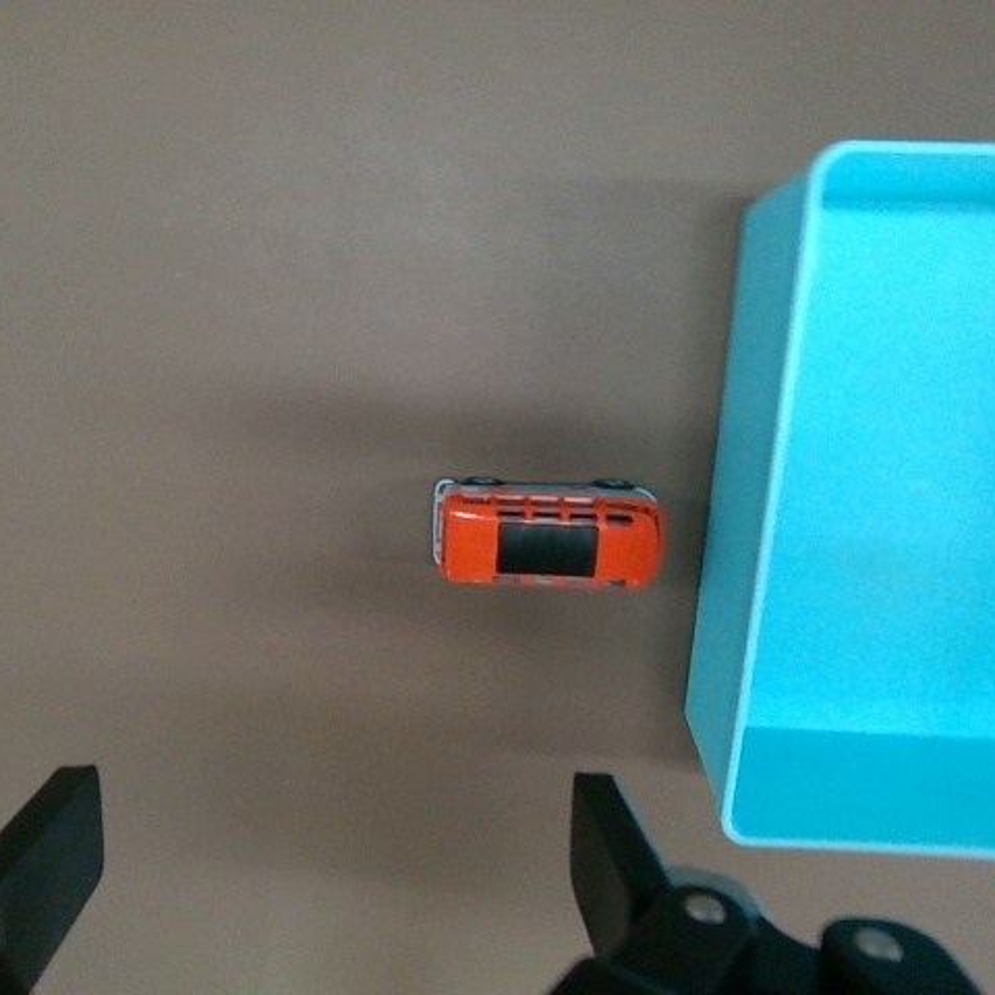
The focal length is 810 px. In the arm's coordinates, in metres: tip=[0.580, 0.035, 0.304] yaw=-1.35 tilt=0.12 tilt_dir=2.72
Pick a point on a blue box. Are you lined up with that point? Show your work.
Blue box: at (765, 519)
Spot straight below the gripper: (408, 498)
Gap right in the image ≈ 0.157 m
Gap up in the image ≈ 0.012 m (measured in the arm's xy plane; from this camera angle, the point appears below the landing spot)
Image right, in the arm's axes = (cos(yaw), sin(yaw)) = (cos(-1.35), sin(-1.35)) = (0.219, -0.976)
Image up, in the arm's axes = (-sin(yaw), cos(yaw)) = (0.976, 0.219)
Move = gap right × image right + gap up × image up = 0.157 × (0.219, -0.976) + 0.012 × (0.976, 0.219) = (0.046, -0.151) m
New position = tip + move = (0.580, 0.035) + (0.046, -0.151) = (0.626, -0.116) m
Distance to move = √(0.046² + (-0.151)²) = 0.158 m
Lined up (within 0.02 m)? 0.158 ≥ 0.02, so no
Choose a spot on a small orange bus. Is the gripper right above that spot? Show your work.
Small orange bus: at (548, 537)
Spot straight below the gripper: (408, 498)
Gap right in the image ≈ 0.071 m
Gap up in the image ≈ -0.007 m
Image right, in the arm's axes = (cos(yaw), sin(yaw)) = (cos(-1.35), sin(-1.35)) = (0.219, -0.976)
Image up, in the arm's axes = (-sin(yaw), cos(yaw)) = (0.976, 0.219)
Move = gap right × image right + gap up × image up = 0.071 × (0.219, -0.976) + (-0.007) × (0.976, 0.219) = (0.009, -0.071) m
New position = tip + move = (0.580, 0.035) + (0.009, -0.071) = (0.589, -0.036) m
Distance to move = √(0.009² + (-0.071)²) = 0.072 m
Lined up (within 0.02 m)? 0.072 ≥ 0.02, so no
